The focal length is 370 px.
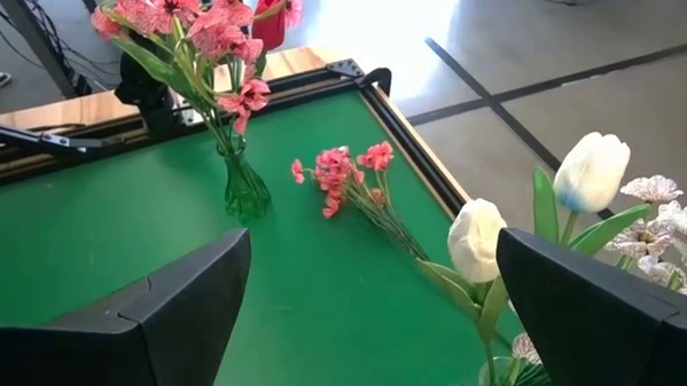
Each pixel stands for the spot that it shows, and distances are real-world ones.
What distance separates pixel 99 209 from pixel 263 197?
0.809 feet

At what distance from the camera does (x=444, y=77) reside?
216.3 cm

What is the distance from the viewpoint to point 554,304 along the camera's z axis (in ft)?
0.274

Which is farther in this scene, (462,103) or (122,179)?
(462,103)

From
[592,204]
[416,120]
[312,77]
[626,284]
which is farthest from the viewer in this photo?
[416,120]

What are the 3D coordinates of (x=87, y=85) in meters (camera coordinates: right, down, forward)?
(-1.087, -0.459, 1.571)

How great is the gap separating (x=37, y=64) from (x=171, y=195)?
218.5 cm

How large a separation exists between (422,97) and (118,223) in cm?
178.6

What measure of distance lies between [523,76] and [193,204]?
2.182 m

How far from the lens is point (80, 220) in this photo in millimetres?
540

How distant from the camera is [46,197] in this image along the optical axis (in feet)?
1.849

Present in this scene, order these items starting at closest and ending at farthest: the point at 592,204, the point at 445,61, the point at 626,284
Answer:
the point at 626,284, the point at 592,204, the point at 445,61

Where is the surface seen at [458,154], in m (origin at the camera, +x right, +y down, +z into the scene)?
(0.553, -0.189, 1.784)

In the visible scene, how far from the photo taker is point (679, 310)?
62 mm

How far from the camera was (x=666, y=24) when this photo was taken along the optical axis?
99.05 inches

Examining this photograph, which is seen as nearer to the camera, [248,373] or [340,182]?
[248,373]

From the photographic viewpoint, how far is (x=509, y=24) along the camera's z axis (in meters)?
2.521

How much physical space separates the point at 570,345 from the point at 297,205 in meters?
0.497

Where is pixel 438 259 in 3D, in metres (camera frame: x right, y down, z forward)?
(0.130, 0.090, 0.508)

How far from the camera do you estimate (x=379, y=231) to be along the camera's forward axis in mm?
535

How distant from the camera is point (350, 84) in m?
0.719

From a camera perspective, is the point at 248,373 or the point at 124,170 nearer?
the point at 248,373

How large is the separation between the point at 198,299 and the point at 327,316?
16.03 inches
